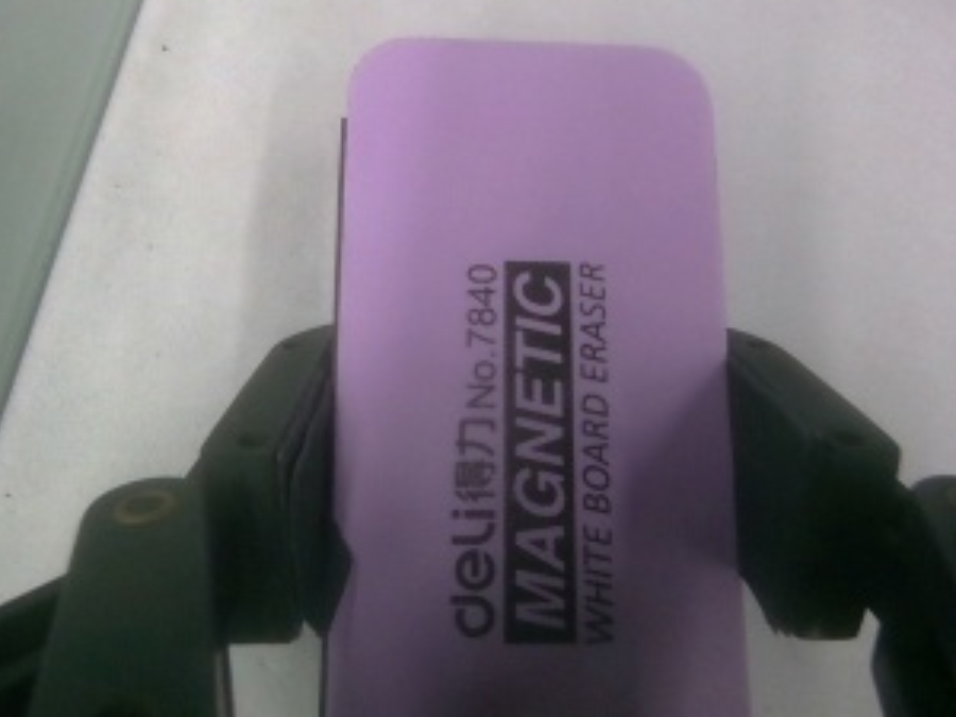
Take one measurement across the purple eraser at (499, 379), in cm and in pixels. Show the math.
Real span ≈ 4.3 cm
Opposite edges: (339, 379), (721, 379)
Span in the image = 721 - 339 = 382 px
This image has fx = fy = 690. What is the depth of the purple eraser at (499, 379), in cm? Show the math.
Distance = focal length × real span / span in the image = 690 × 4.3 / 382 = 7.8 cm
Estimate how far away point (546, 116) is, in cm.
8.0
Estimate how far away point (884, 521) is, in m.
0.07
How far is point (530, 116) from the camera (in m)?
0.08
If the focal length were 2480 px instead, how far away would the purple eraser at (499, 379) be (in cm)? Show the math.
Distance = focal length × real span / span in the image = 2480 × 4.3 / 382 = 27.9 cm
